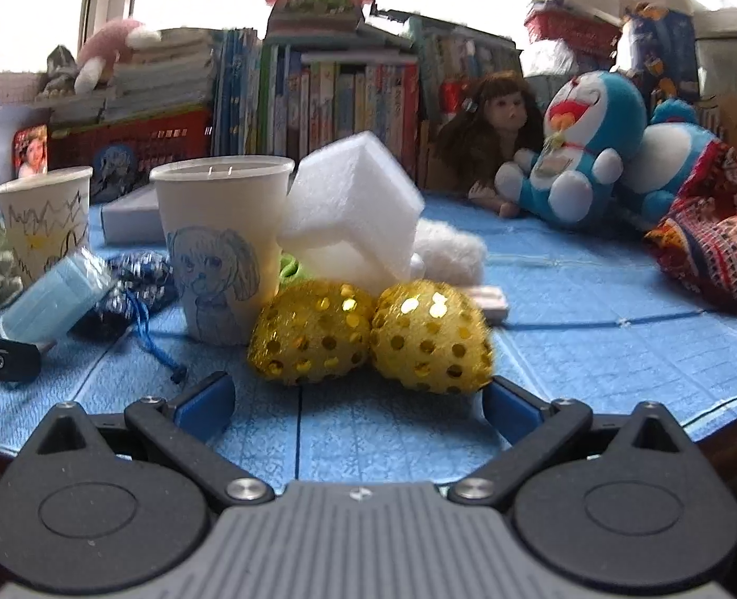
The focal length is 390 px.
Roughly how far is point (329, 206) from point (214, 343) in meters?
0.10

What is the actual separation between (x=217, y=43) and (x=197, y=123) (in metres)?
0.15

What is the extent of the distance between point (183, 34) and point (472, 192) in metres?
0.58

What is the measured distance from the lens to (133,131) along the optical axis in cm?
56.1

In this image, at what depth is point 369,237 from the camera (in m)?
0.17

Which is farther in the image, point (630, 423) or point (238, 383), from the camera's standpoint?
point (238, 383)

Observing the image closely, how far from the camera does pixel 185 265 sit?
7.08 inches

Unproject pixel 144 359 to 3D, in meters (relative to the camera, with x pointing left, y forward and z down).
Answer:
(0.116, 0.178, 0.032)

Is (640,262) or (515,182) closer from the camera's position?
(640,262)

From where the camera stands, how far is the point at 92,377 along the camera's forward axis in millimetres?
159

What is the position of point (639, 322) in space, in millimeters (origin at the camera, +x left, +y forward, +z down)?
(-201, 241, 19)

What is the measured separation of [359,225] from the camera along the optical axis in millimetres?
169

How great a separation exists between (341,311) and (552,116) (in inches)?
19.12

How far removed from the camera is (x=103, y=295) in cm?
18.0

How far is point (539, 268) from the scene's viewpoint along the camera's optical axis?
327 mm

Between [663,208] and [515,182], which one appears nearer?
[663,208]

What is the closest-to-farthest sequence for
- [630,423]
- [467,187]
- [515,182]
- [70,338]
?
[630,423] < [70,338] < [515,182] < [467,187]

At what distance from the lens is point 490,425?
152mm

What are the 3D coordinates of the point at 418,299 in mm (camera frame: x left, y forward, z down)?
(-22, 169, 0)

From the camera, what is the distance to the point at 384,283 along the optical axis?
0.20 m

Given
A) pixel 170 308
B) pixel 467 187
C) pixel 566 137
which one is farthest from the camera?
pixel 467 187

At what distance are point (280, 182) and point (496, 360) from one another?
14.3 cm

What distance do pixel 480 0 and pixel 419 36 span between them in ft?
0.96
